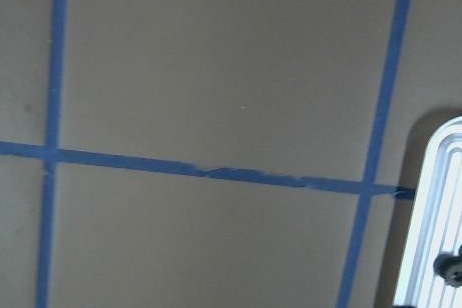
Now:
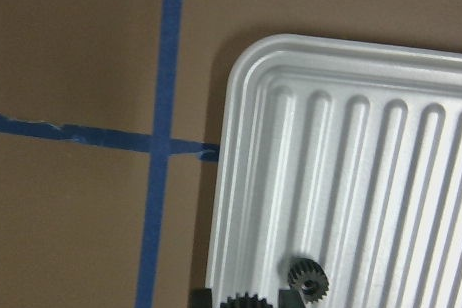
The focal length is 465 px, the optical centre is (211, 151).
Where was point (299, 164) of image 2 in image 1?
out of view
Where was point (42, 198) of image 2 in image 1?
[281, 228]
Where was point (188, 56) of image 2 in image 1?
[392, 128]
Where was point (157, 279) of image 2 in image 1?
[357, 283]
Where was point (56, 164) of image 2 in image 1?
[293, 204]
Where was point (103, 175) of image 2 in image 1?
[326, 211]
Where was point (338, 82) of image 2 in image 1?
out of view
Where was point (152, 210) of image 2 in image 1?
[358, 234]
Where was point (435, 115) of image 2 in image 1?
out of view
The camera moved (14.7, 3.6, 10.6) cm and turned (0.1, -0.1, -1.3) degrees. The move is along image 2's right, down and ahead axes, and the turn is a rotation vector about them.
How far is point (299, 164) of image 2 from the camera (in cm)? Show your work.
In image 1: out of view, so can't triangulate
Depth by eye: about 25.2 cm
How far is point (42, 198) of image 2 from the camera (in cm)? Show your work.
In image 1: (281, 228)
Lens distortion: small
Corrected for the turn = (281, 228) rotated by (-0.1, 0.1, 1.3) degrees = (280, 230)
Shift in x = 280 - 42 = 238 px
Pixels from centre = 280 - 211 = 69 px
Depth = (focal length * move right - pixels from centre * move ahead) / shift = (465 * 14.7 - 69 * 10.6) / 238 = (6835.5 - 731.4) / 238 = 6104.1 / 238 = 25.6 cm
